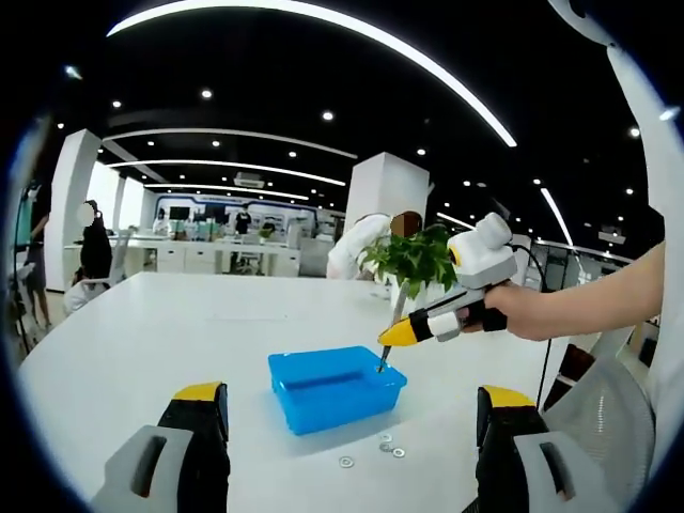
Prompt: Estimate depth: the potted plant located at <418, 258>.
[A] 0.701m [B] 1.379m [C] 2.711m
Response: [A] 0.701m

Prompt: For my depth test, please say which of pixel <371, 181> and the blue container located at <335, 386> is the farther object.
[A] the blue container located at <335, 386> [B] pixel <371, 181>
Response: [B] pixel <371, 181>

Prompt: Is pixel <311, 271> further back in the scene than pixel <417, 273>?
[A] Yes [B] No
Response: [A] Yes

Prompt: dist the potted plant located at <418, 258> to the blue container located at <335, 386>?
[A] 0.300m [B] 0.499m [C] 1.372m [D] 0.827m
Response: [B] 0.499m

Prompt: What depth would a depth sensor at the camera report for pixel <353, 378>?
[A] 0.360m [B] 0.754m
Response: [A] 0.360m

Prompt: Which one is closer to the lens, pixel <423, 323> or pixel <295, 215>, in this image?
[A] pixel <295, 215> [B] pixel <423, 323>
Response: [B] pixel <423, 323>

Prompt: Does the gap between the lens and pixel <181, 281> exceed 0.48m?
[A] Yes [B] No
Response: [A] Yes

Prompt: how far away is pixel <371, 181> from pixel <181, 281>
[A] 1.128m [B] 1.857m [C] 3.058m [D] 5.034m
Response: [C] 3.058m

